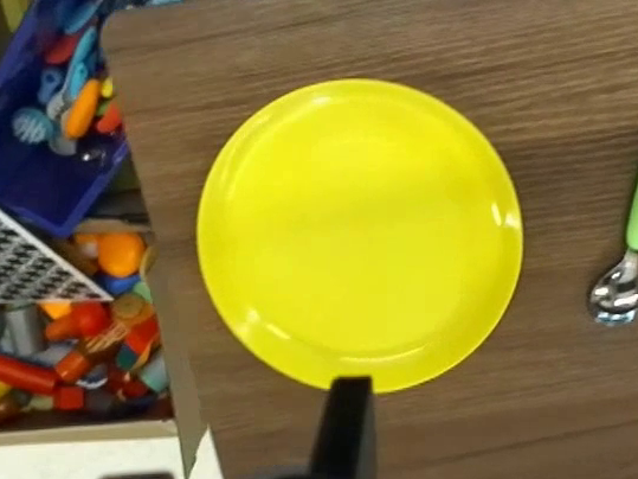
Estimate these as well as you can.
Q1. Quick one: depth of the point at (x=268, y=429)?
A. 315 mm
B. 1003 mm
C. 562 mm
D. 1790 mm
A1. C.

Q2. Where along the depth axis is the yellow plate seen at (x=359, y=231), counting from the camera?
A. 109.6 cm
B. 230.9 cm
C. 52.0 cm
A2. C.

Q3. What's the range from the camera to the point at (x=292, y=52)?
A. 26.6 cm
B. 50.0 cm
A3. B.

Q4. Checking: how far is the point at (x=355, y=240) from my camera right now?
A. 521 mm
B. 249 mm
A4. A.

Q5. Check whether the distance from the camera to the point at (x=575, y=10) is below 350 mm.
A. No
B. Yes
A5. A.

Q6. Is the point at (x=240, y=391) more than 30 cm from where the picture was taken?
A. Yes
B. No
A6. A.

